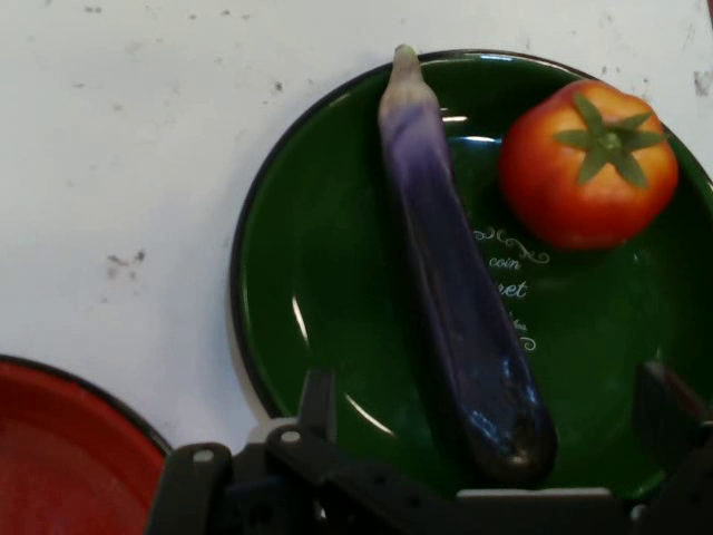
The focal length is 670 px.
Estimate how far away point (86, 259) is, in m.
0.33
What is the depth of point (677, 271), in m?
0.32
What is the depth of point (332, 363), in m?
0.30
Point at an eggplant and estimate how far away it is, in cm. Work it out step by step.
Pixel: (446, 256)
Edges: (385, 90), (525, 484)
Apparent span = sqrt((525 - 385)^2 + (484 - 90)^2) = 418 px
True span: about 18.6 cm
Distance from the camera = focal length * true span / apparent span = 670 * 18.6 / 418 = 29.8 cm
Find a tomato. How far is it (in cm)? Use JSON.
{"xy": [585, 167], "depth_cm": 27.9}
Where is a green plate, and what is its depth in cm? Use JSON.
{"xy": [324, 269], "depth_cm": 32.1}
